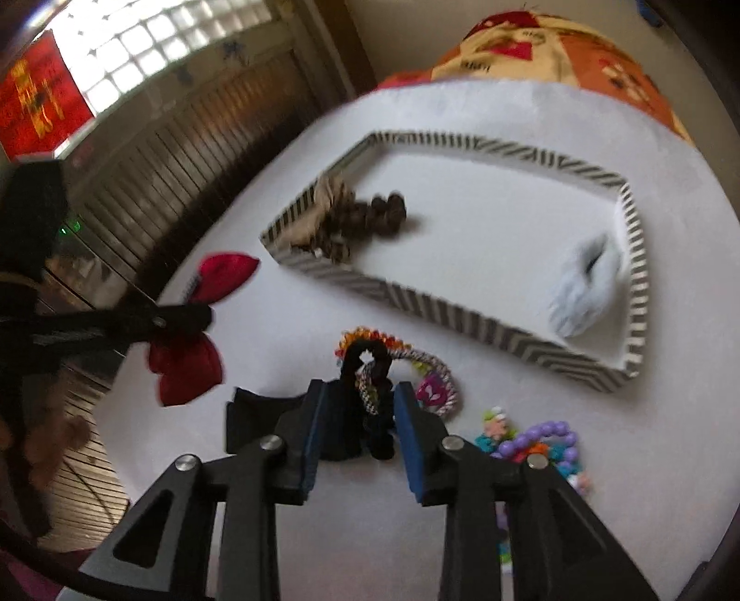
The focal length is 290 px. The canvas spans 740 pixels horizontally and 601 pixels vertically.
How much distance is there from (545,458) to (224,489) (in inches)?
3.75

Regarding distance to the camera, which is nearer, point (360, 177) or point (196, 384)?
point (196, 384)

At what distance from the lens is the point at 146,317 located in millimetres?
114

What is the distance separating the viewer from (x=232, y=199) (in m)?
0.517

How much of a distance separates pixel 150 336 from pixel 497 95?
1.622 feet

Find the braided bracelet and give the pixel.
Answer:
(434, 370)

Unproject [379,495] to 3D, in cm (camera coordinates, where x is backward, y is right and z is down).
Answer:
(-15.1, 1.4, 11.2)

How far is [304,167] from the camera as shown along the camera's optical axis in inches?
15.82

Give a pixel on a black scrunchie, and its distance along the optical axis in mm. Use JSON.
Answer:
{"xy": [370, 370], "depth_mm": 175}

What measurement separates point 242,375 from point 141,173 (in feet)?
1.366

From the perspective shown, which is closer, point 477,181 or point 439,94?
point 477,181

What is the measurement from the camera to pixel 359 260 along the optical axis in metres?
0.255

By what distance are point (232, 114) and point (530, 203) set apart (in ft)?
1.846

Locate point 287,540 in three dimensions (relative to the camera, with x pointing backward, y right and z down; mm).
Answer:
(-148, -49, 157)

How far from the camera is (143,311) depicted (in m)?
0.114

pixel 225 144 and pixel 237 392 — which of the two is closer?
pixel 237 392

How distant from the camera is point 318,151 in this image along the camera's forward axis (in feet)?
1.368

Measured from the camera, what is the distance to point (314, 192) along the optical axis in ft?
0.934

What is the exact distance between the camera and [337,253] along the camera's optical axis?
24.8 cm
